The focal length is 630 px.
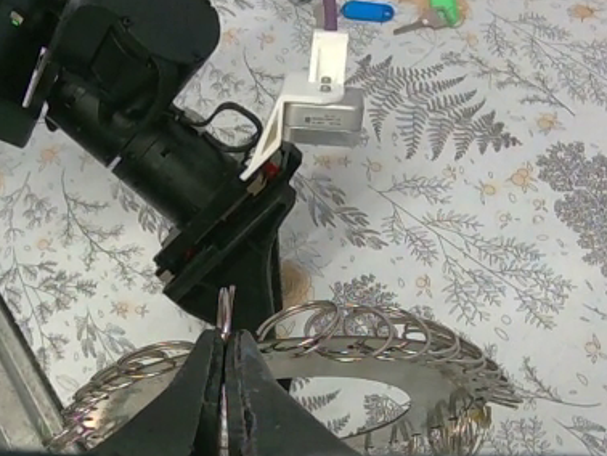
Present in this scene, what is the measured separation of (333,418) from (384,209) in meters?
0.17

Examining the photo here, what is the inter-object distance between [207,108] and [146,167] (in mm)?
232

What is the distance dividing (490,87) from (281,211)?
28.4 cm

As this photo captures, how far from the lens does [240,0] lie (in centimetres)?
63.1

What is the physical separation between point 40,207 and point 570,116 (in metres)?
0.44

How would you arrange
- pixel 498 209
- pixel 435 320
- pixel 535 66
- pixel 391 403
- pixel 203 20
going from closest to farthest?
pixel 203 20
pixel 391 403
pixel 435 320
pixel 498 209
pixel 535 66

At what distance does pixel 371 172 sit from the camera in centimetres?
51.6

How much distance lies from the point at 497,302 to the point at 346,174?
153 mm

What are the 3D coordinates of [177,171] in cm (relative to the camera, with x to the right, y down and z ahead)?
(-7.0, -3.2, 34.7)

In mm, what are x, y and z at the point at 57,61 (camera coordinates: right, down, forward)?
(-120, -81, 299)

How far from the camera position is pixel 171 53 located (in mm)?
291

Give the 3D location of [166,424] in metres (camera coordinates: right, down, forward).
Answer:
(-0.019, 0.028, 0.085)

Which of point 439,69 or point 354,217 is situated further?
point 439,69

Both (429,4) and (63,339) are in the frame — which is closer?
(63,339)

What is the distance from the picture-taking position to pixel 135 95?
0.31 metres

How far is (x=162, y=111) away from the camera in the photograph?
1.044 feet

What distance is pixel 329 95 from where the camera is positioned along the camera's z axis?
1.107 feet

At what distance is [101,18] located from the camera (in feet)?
0.92

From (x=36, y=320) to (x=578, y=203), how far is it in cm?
42.0

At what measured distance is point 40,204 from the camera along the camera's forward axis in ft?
1.70

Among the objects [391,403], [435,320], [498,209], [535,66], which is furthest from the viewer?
[535,66]

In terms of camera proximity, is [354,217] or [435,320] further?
[354,217]

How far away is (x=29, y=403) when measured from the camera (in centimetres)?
43.0
